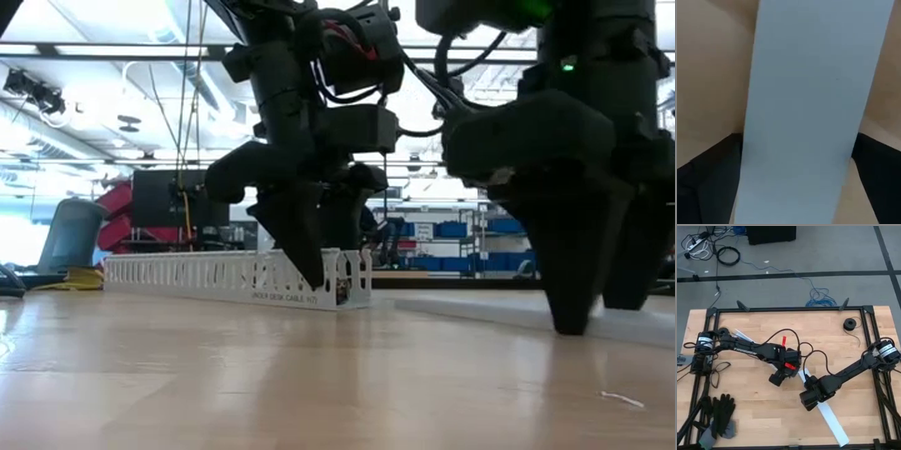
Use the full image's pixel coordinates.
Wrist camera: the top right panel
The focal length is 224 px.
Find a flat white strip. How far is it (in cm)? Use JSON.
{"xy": [817, 80], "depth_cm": 9.0}
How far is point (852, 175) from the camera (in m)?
0.118
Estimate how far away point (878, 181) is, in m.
0.083
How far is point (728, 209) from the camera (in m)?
0.080
